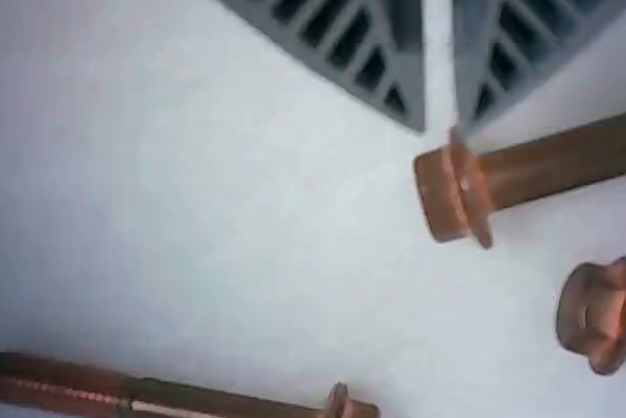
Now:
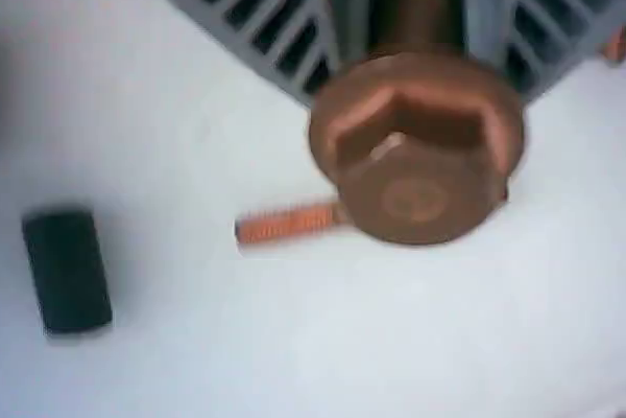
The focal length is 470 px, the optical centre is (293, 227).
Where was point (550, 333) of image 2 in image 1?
out of view
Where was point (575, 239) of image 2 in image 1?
out of view
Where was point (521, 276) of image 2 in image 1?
out of view
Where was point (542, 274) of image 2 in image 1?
out of view
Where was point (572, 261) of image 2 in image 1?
out of view
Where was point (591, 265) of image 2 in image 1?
out of view
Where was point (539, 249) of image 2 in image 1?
out of view
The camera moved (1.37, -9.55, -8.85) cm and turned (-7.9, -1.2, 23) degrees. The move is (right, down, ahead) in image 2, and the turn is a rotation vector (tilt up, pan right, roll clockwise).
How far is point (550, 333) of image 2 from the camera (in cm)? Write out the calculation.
Match in image 1: out of view, so can't triangulate
Estimated depth ≈ 27.0 cm
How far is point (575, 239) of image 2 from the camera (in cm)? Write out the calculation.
Match in image 1: out of view, so can't triangulate
Estimated depth ≈ 28.4 cm
